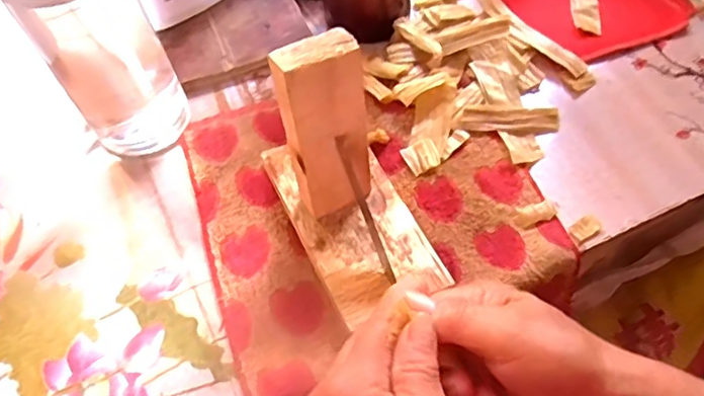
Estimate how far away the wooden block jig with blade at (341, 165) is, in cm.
33.8
